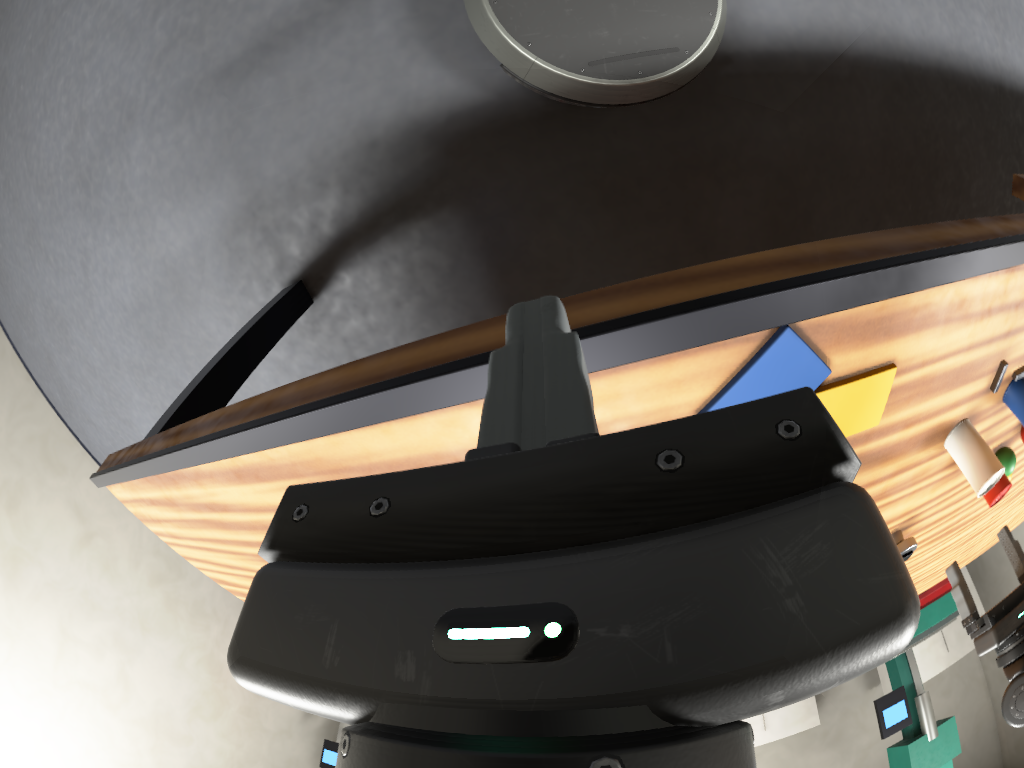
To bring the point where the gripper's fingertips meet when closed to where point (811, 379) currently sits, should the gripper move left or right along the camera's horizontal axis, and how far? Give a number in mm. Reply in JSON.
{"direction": "right", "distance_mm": 239}

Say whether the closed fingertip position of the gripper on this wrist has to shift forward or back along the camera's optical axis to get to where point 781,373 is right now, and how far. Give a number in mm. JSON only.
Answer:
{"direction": "forward", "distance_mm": 119}

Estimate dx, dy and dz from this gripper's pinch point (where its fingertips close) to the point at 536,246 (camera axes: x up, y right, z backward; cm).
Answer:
(35.9, 5.8, -92.3)

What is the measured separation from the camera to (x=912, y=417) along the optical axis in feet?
0.992

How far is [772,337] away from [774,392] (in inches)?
2.07

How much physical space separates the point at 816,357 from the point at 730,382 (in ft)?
0.262

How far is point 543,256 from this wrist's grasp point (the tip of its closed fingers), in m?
1.001

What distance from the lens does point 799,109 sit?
2.407ft

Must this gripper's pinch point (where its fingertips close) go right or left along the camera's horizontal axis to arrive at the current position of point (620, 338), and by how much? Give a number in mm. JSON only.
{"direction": "right", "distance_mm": 59}

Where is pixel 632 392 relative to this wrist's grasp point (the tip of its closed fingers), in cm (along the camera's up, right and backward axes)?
(-3.0, 8.1, -14.7)

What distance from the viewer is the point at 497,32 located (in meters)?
0.553

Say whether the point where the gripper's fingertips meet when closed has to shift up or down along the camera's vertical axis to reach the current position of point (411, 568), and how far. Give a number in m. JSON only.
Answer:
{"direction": "down", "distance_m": 0.052}

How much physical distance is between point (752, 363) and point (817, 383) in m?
0.078

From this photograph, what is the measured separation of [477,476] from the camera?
0.067 metres

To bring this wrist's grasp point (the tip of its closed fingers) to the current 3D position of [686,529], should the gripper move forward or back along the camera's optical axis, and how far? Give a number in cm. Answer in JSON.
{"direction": "back", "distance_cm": 10.2}

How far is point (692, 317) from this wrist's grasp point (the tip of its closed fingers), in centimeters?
13.8

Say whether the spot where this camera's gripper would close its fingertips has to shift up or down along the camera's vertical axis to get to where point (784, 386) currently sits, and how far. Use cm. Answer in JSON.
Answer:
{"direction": "down", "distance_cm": 2.6}

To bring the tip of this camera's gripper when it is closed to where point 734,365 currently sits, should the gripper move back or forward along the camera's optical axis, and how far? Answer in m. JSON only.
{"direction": "forward", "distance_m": 0.127}

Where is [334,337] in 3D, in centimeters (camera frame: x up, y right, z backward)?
(16.0, -60.9, -128.2)

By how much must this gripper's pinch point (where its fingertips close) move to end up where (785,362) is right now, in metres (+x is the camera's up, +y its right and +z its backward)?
(-0.007, 0.202, -0.112)
